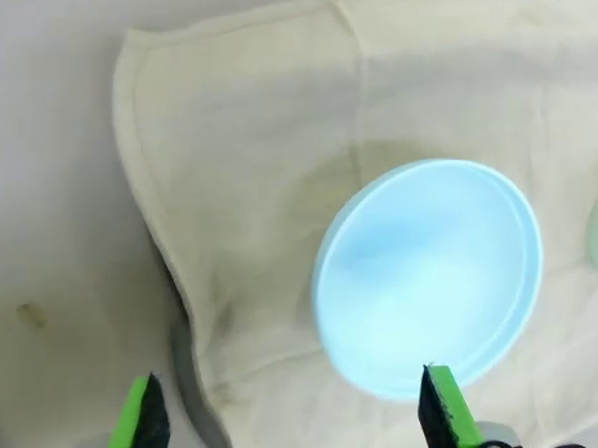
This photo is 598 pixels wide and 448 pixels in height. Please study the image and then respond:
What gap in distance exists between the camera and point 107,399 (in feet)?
0.764

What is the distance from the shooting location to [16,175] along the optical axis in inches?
7.69

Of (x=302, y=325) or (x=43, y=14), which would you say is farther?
(x=302, y=325)

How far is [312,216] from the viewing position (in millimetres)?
226

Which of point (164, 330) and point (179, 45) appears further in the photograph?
point (164, 330)

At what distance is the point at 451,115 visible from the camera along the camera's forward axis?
227mm

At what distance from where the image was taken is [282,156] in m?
0.211

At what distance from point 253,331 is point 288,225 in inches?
2.24

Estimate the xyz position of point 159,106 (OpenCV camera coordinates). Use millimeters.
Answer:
(-58, -49, 183)

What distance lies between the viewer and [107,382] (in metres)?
0.231

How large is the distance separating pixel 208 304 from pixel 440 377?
127mm

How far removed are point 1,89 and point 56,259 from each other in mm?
87

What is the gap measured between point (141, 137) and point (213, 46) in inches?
2.06

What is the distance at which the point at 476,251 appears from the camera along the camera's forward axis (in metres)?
0.214

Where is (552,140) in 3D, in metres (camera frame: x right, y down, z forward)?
(0.150, -0.051, 0.248)

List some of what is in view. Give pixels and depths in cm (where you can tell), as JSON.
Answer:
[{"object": "bowl", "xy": [428, 276]}, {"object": "beige mat", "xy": [438, 99], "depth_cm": 22.2}]

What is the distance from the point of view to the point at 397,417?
0.270 metres

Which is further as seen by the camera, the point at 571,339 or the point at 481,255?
the point at 571,339
